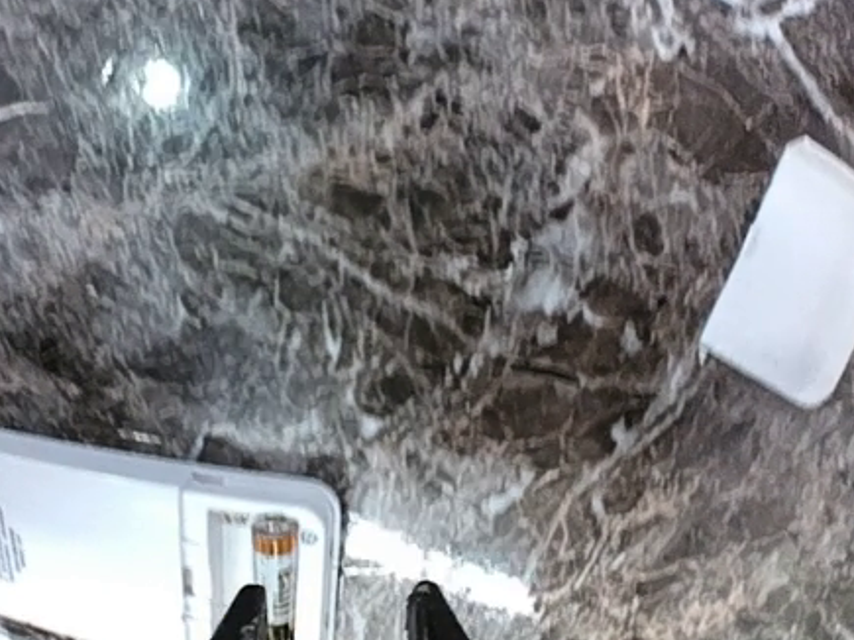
Suppose a sheet of paper hides the photo's right half. Would most of the small white battery cover seen at (801, 271) be hidden?

Yes.

If this photo were flipped horizontally, would the remote appear on the right or left side of the gripper?

Right.

